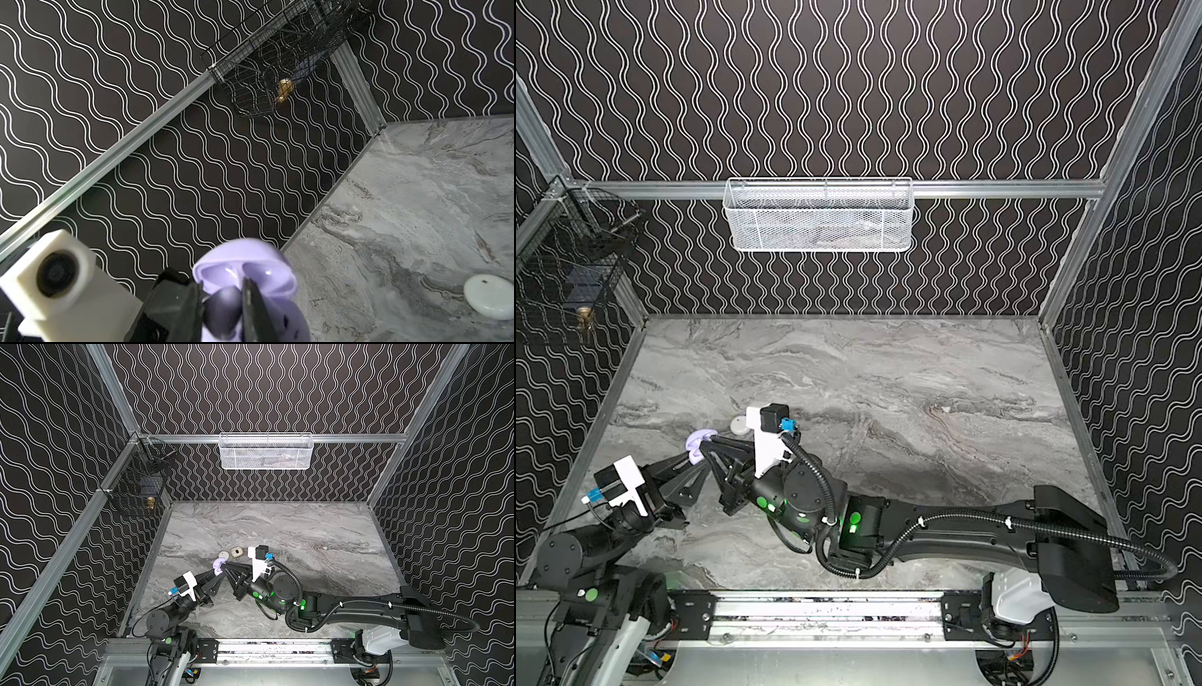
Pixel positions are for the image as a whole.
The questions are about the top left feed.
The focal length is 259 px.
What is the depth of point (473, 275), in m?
0.34
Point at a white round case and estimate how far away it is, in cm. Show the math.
Position in the image: (493, 297)
Endpoints: (483, 315), (503, 278)
Size in the image = sqrt((503 - 483)^2 + (315 - 278)^2) = 42 px
Physical size: about 4.8 cm
Distance from the camera = focal length * physical size / size in the image = 259 * 4.8 / 42 = 29.6 cm
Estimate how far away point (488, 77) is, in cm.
52.2
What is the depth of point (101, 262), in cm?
48.4
